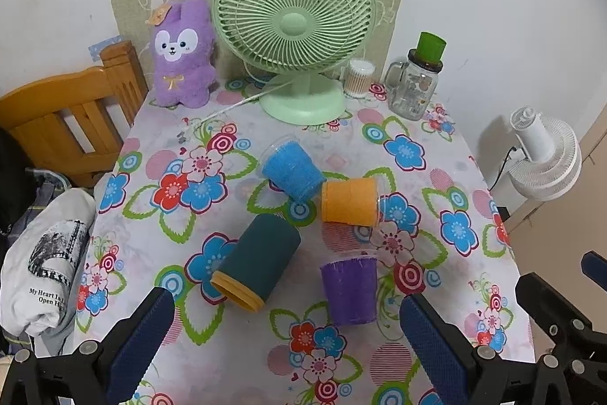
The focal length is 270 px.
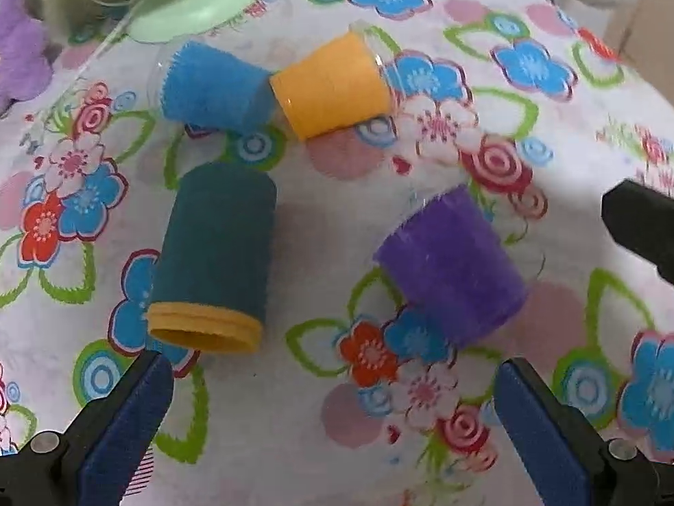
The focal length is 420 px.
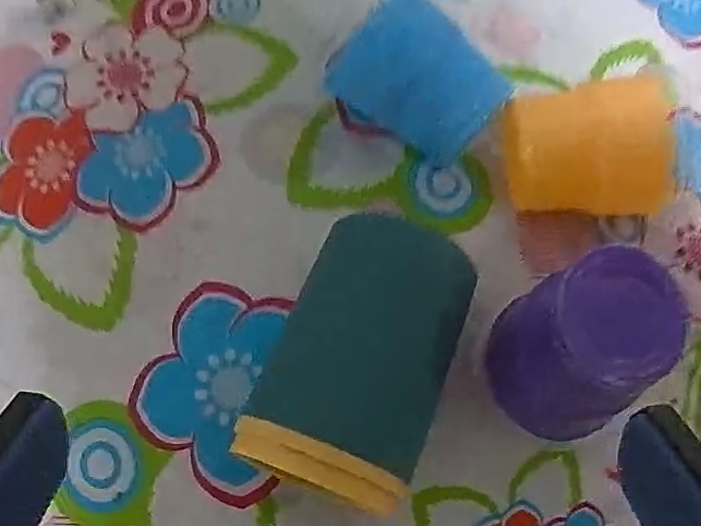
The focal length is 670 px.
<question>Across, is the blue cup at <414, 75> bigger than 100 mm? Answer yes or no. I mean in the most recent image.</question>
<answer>no</answer>
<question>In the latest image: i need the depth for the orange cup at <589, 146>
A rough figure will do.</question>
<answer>Looks like 282 mm.</answer>
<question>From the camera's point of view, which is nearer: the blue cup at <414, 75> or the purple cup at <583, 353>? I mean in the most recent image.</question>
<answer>The purple cup sits closer.</answer>
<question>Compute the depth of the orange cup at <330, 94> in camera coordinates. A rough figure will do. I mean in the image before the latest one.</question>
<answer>Estimated at 276 mm.</answer>
